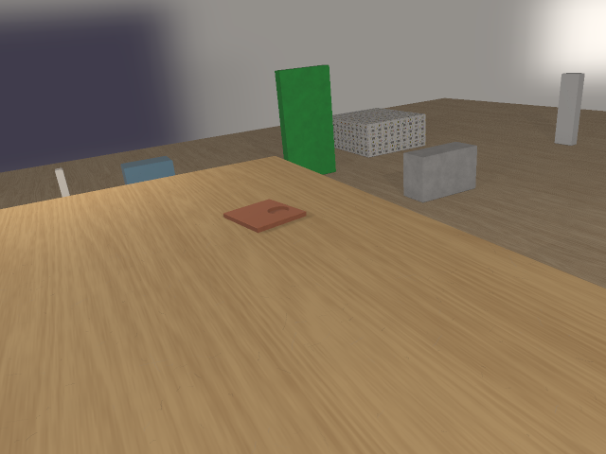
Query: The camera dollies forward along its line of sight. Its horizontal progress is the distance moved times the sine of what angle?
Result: 69 deg
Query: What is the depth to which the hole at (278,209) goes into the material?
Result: 0.6 centimetres
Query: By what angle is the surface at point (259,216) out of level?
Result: 0 deg
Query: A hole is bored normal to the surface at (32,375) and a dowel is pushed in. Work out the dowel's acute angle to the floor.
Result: 90 deg
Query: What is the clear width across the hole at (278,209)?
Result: 4.0 centimetres
